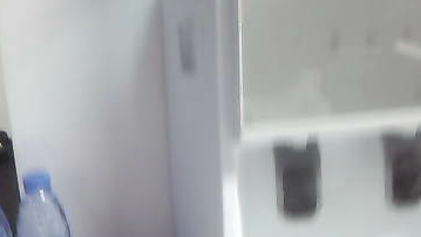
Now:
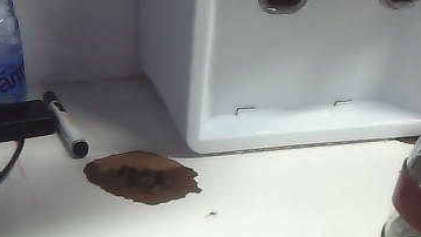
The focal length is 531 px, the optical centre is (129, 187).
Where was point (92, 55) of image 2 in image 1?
out of view
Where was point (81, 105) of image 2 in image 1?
out of view
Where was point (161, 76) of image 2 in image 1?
out of view
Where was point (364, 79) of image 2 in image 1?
out of view
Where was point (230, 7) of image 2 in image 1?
[254, 214]
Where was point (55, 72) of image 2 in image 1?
out of view
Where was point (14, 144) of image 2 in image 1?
out of view
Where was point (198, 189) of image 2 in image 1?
out of view
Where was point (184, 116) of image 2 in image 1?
out of view
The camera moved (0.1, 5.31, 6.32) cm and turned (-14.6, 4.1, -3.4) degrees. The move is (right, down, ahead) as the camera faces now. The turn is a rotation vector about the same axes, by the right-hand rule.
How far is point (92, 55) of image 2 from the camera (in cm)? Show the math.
Match in image 1: out of view, so can't triangulate
Depth by eye ≈ 66.4 cm
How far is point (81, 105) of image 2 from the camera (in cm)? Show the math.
Match in image 1: out of view, so can't triangulate
Depth by eye ≈ 60.4 cm
